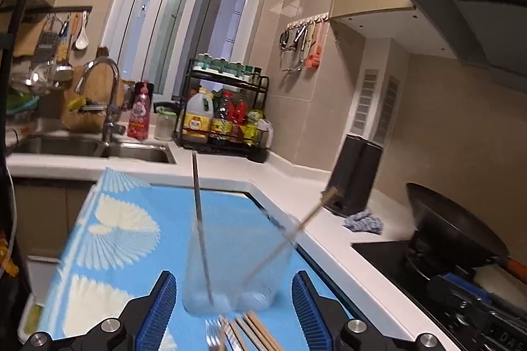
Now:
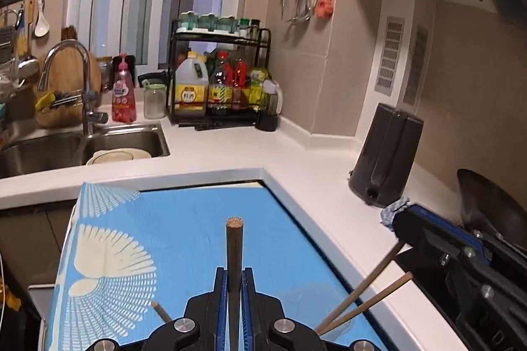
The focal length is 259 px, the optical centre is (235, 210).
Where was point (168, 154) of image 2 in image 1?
[174, 163]
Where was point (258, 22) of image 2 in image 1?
[259, 70]
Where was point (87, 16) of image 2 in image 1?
[119, 43]
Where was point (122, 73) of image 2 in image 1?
[143, 96]
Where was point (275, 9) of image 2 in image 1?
[275, 60]
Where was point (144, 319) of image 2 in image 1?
[149, 256]
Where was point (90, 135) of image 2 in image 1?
[107, 143]
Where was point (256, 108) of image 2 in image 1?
[249, 143]
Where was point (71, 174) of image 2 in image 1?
[95, 162]
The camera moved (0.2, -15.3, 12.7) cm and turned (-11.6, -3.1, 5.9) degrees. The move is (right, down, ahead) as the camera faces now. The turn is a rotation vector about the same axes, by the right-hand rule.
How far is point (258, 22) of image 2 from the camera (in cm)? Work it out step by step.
Same point in image 1: (259, 70)
Lens distortion: too large to triangulate
Depth by eye ≈ 86.5 cm
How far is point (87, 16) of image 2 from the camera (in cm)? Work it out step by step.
Same point in image 1: (119, 43)
Lens distortion: too large to triangulate
Depth by eye ≈ 75.6 cm
